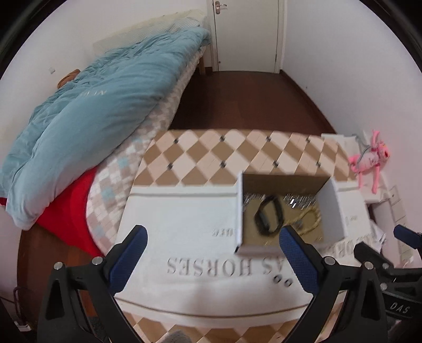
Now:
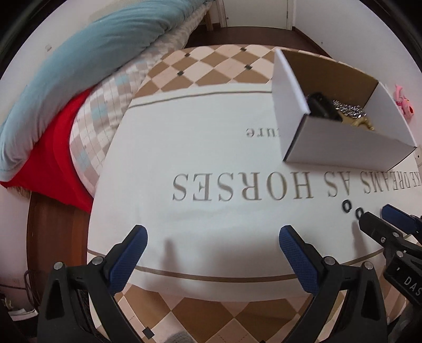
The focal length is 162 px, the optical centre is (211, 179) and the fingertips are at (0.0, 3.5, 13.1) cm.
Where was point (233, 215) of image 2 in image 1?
[202, 284]
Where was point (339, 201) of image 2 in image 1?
[271, 276]
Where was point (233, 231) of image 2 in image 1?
[201, 292]
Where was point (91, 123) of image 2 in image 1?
[103, 203]
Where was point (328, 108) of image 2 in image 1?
[277, 207]
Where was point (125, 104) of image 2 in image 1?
[127, 186]
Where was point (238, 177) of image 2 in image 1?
[205, 262]
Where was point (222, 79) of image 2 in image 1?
[201, 180]
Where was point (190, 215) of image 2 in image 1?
[177, 282]
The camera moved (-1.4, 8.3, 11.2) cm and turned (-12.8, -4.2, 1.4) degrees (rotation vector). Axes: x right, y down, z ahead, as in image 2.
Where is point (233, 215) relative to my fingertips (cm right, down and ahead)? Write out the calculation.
In image 1: (202, 284)
Lens distortion: too large to triangulate
Depth by eye ≈ 14.5 cm
Right of the camera = (x - centre x) × depth / focal length = (233 - 211) × 14.5 / 162 = 2.0 cm
Down from the camera = (y - centre y) × depth / focal length = (215 - 179) × 14.5 / 162 = 3.2 cm
From the fingertips = (right, down, depth) - fingertips = (2.0, 3.2, 14.5) - (0.0, 3.5, 13.1) = (2.0, -0.3, 1.4) cm
If I closed now, would that point be between the fingertips? maybe
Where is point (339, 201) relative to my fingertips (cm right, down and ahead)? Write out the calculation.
In image 1: (271, 276)
Lens distortion: too large to triangulate
Depth by eye ≈ 13.1 cm
Right of the camera ≈ 13.4 cm
Down from the camera ≈ 2.4 cm
From the fingertips = (right, down, depth) - fingertips = (13.4, 2.4, 13.1) - (0.0, 3.5, 13.1) = (13.4, -1.1, 0.0) cm
If I closed now, would that point be between the fingertips? no
